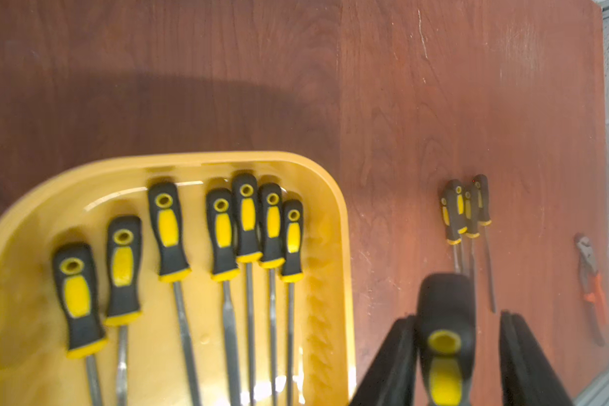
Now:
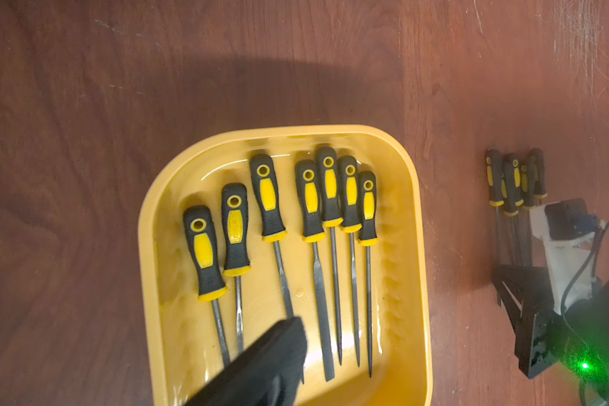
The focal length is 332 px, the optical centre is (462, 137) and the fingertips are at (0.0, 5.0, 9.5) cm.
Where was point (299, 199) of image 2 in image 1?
[209, 231]
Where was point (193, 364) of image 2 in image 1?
out of view
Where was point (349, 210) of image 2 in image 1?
[269, 243]
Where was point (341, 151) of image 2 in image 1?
[264, 178]
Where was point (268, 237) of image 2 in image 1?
[167, 277]
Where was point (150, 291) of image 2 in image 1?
out of view
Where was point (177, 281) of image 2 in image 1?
[37, 336]
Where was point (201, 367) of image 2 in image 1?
out of view
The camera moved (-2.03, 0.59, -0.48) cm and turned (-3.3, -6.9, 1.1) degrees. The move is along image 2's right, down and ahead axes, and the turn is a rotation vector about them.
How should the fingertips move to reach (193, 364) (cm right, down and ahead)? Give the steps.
Match in image 1: out of view, so can't triangulate
Depth by eye ≈ 22.6 cm
Right of the camera ≈ -18.4 cm
Down from the camera ≈ 14.5 cm
From the fingertips = (right, down, depth) - fingertips = (-18.4, 14.5, 22.6) - (0.0, 5.0, 9.5) = (-18.4, 9.5, 13.1) cm
Between the fingers? no
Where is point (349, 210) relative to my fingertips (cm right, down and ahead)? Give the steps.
Match in image 1: (269, 243)
Lens distortion: small
Corrected for the turn = (269, 243) rotated by (3.3, 6.9, -1.1) degrees = (323, 220)
Parallax in x = 323 - 349 = -26 px
Pixels from centre = 323 - 462 = -139 px
Depth = (focal length × move right - pixels from centre × move ahead) / parallax = (332 × (-2.03) - (-139) × (-0.48)) / (-26) = (-673.96 - 66.72) / (-26) = -740.68 / (-26) = 28.5 cm
Right of the camera ≈ -9.7 cm
Down from the camera ≈ 5.8 cm
From the fingertips = (right, down, depth) - fingertips = (-9.7, 5.8, 28.5) - (0.0, 5.0, 9.5) = (-9.7, 0.8, 19.0) cm
Between the fingers? no
